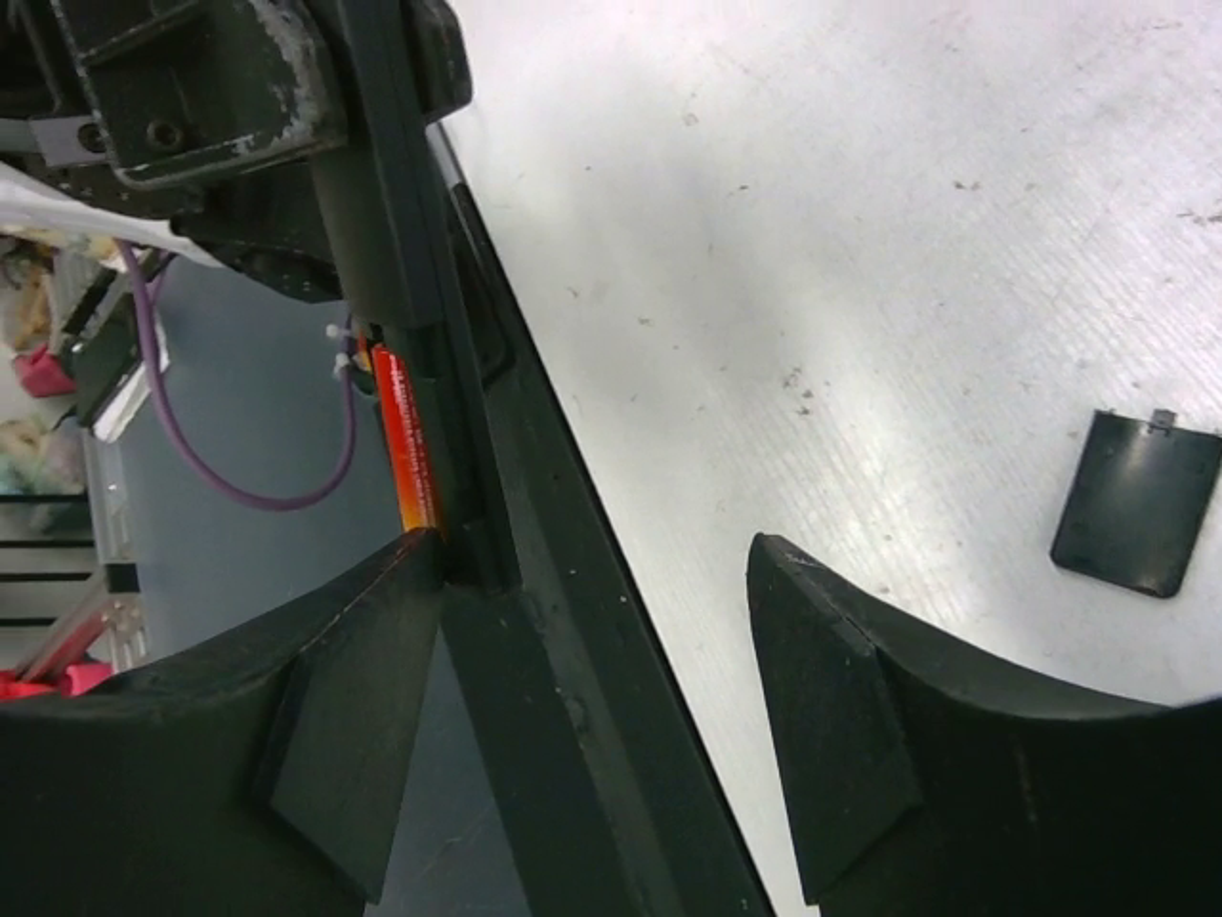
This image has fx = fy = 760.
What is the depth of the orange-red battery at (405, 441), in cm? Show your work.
Physical size ≈ 3.5 cm
Edge pixels: (387, 348), (422, 528)
Apparent size = √((422 - 387)² + (528 - 348)²) = 183 px
Distance = focal length × physical size / apparent size = 760 × 3.5 / 183 = 14.5 cm
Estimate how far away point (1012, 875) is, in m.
0.060
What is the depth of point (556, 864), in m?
0.379
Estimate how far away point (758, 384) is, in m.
0.342
